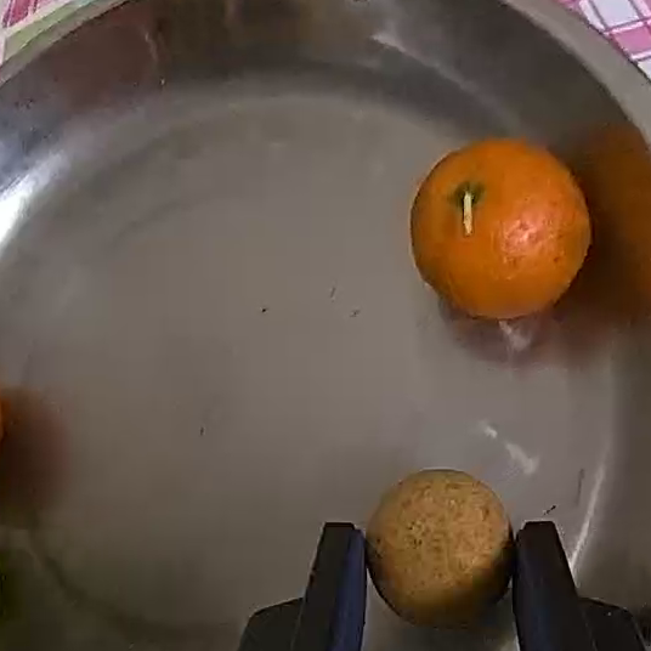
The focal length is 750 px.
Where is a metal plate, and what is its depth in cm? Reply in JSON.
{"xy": [218, 199], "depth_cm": 18.8}
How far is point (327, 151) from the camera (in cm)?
18.5
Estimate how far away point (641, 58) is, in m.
0.176
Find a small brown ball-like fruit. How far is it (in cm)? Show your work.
Position in the image: (440, 545)
Endpoints: (439, 469), (439, 626)
Apparent size = 626 - 469 = 157 px
True size ~ 2.6 cm
Depth = focal length * true size / apparent size = 750 * 2.6 / 157 = 12.4 cm
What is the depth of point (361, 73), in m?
0.183
